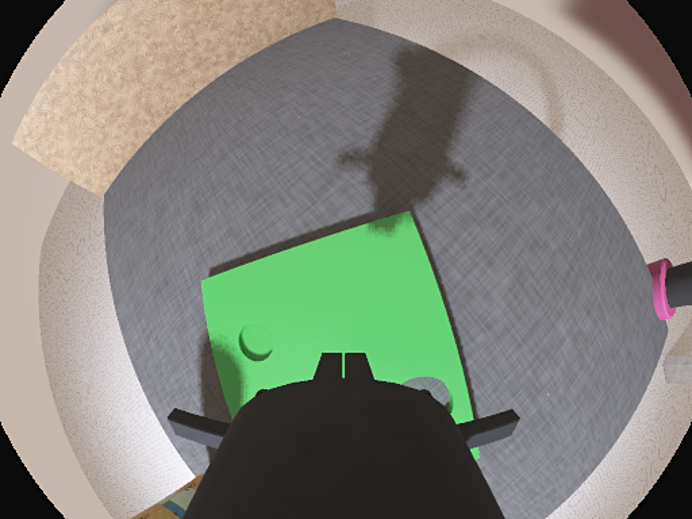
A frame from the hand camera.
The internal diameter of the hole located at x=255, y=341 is 3.3cm.
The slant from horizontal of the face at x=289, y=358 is 0°.
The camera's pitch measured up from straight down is 16°.
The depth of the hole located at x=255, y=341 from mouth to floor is 0.5cm.
